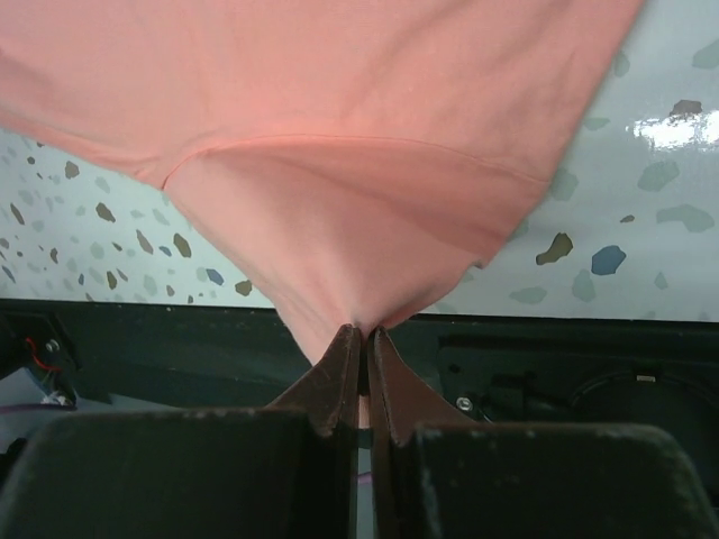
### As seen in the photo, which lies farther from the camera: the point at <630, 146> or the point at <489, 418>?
The point at <630, 146>

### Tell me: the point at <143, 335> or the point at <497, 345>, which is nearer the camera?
The point at <497, 345>

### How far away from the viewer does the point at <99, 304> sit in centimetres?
About 40.3 cm

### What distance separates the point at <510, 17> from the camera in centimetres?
About 16.5 cm

